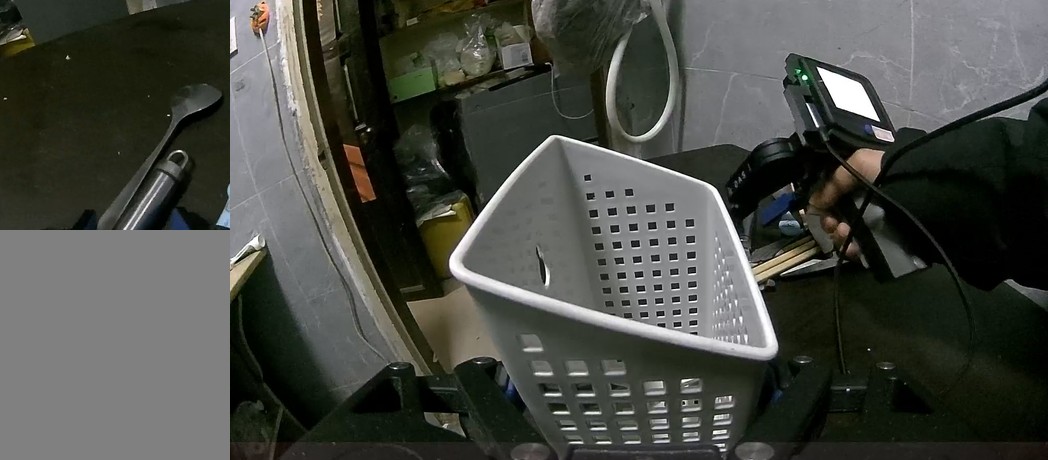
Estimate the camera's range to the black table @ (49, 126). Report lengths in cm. 26.8
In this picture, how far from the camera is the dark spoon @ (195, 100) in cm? 23.0
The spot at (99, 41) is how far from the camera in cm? 35.6
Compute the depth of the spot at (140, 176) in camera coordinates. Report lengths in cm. 19.6
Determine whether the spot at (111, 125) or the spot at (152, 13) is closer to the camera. spot at (111, 125)
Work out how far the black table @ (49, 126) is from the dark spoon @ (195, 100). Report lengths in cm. 13.0
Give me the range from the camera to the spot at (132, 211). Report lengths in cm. 17.2
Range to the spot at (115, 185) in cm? 20.2
